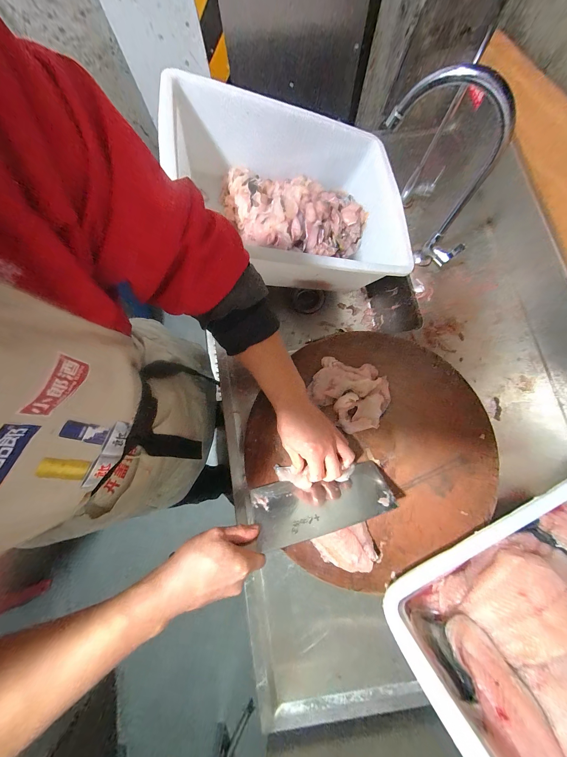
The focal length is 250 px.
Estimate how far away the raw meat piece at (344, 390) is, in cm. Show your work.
Opposite edges: (313, 376), (384, 412)
True size ≈ 13.6 cm
Apparent size = √((384 - 313)² + (412 - 376)²) = 80 px
Depth = focal length · true size / apparent size = 250 · 13.6 / 80 = 42.5 cm
